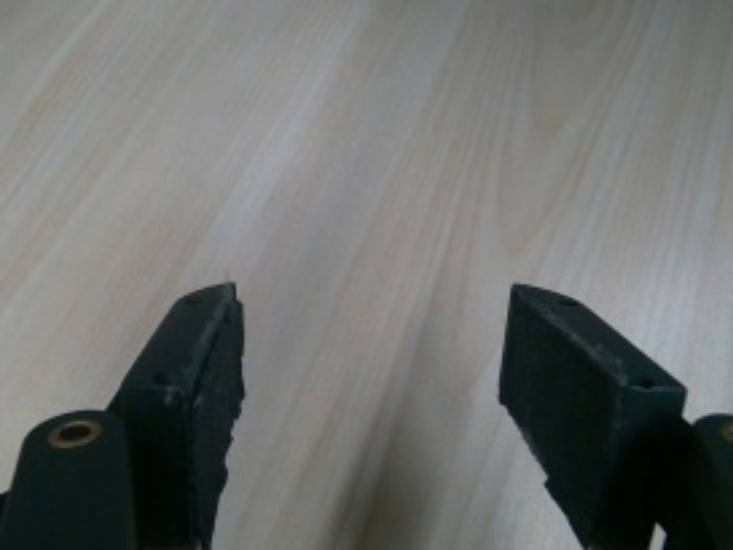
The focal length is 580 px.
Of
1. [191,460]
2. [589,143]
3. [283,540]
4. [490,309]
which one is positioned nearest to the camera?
[191,460]

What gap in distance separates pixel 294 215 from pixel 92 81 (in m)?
0.09

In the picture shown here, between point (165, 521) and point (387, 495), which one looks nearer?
point (165, 521)

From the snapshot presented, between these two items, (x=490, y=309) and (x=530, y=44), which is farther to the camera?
(x=530, y=44)

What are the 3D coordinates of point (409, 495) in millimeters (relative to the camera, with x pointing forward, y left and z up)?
(133, -10, -50)

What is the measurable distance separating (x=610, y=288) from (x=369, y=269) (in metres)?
0.06

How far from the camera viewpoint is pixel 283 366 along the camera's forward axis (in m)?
0.14

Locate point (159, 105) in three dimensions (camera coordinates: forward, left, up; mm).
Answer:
(181, 65, 53)

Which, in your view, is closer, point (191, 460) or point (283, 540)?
point (191, 460)

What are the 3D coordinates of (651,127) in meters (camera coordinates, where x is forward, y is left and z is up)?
(0.181, -0.084, 0.044)

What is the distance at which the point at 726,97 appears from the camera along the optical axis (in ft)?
0.61

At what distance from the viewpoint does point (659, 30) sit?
0.20 meters

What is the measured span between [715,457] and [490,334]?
0.09 metres

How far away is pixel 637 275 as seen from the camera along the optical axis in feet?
0.52

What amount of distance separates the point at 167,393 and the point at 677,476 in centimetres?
6.3

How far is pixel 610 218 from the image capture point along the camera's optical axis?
0.548 ft

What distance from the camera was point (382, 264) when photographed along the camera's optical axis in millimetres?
159

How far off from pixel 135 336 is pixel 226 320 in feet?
0.22

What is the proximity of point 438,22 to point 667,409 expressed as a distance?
0.532ft

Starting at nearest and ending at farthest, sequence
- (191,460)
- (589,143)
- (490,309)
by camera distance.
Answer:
(191,460) < (490,309) < (589,143)

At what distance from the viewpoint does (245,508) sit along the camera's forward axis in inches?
5.12

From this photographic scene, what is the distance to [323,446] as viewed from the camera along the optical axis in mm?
137

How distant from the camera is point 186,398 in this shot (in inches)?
2.74
